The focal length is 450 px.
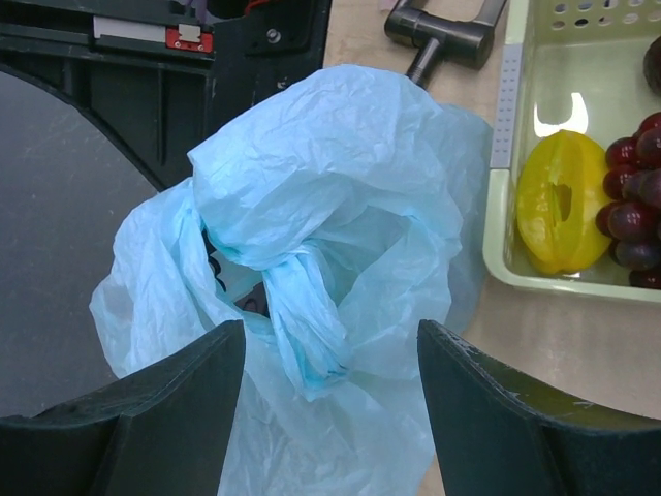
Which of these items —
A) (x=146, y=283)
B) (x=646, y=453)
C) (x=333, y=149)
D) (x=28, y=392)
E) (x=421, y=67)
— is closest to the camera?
(x=646, y=453)

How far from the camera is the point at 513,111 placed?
10.13 inches

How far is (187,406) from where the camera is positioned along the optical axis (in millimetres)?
91

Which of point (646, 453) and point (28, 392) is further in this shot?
point (28, 392)

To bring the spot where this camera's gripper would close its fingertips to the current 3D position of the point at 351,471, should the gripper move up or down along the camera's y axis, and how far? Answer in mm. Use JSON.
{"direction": "down", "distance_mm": 68}

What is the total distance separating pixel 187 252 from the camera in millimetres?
170

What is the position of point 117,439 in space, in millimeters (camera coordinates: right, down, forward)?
(-30, 27, 62)

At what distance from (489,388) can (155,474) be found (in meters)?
0.062

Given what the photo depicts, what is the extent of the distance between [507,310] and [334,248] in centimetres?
18.2

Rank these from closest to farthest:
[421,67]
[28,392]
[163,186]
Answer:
[163,186], [421,67], [28,392]

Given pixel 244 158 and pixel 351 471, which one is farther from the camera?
pixel 351 471

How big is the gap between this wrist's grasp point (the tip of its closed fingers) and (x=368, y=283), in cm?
4.3

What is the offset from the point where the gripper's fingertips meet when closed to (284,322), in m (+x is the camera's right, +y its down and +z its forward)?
(-0.016, 0.000, 0.018)

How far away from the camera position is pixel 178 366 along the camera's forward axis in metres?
0.100

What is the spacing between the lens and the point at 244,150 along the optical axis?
15.5 centimetres

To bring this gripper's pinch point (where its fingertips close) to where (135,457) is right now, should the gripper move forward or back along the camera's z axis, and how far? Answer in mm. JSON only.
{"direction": "back", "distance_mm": 81}

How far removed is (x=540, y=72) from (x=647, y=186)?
0.158 meters

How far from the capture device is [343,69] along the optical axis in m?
0.160

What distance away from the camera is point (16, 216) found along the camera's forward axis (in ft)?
1.694

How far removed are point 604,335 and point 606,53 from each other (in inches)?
7.95

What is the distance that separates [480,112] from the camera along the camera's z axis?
1.144ft

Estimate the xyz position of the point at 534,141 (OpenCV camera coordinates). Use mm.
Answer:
(149, -78, 325)

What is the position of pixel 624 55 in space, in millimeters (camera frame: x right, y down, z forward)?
(209, -137, 315)

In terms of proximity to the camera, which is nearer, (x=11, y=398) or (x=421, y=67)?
(x=421, y=67)

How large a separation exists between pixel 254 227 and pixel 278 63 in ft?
1.045

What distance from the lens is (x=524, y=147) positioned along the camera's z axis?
0.313m

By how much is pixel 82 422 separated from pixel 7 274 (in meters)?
0.544
